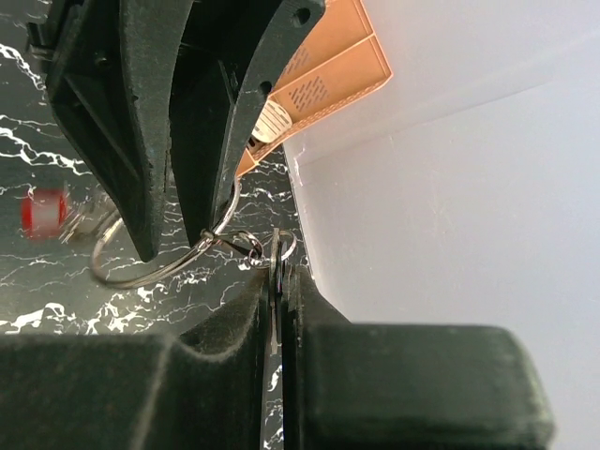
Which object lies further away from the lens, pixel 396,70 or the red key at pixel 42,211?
pixel 396,70
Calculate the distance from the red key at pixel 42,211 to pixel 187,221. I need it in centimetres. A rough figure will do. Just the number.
36
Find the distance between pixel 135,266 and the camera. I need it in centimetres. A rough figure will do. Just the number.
51
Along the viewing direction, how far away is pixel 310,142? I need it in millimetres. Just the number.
831
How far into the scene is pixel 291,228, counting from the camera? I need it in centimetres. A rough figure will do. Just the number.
80
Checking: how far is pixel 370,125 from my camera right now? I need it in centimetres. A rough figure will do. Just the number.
75
